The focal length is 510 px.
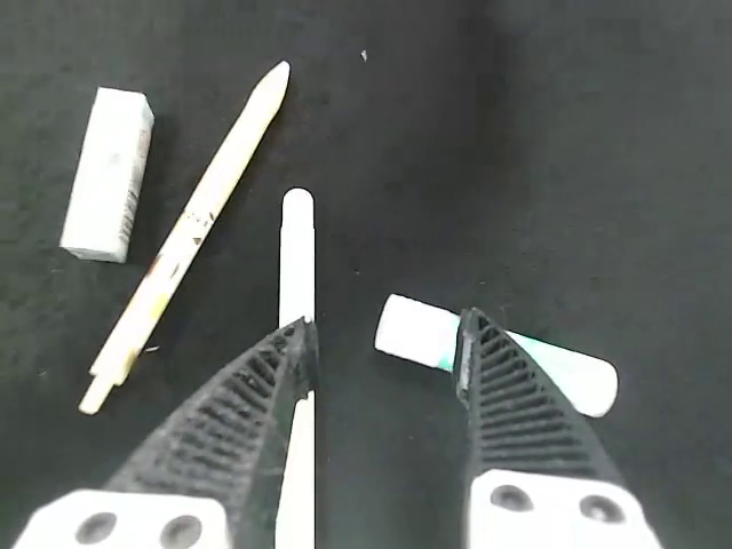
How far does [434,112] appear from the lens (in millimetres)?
224

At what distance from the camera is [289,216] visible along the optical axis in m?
0.196

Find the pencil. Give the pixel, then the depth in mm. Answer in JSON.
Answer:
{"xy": [195, 240], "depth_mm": 186}

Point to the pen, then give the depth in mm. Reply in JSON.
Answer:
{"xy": [297, 256], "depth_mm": 192}

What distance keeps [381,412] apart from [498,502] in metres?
0.110

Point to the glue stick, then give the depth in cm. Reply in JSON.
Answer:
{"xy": [418, 331], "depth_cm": 18.1}

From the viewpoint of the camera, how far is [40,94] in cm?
20.4

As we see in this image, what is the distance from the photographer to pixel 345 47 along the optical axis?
0.749 feet

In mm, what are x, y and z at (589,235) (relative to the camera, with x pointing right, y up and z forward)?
(89, 17, 216)

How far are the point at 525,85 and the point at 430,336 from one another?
0.423 ft

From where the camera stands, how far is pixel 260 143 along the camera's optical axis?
0.688 feet

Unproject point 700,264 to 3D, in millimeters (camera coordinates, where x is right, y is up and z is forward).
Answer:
(136, 4, 218)

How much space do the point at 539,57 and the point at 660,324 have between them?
0.426ft

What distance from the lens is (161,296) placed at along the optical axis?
7.04 inches

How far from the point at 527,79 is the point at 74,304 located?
0.208 metres

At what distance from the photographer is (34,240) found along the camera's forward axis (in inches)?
7.44

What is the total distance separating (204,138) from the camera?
0.207m
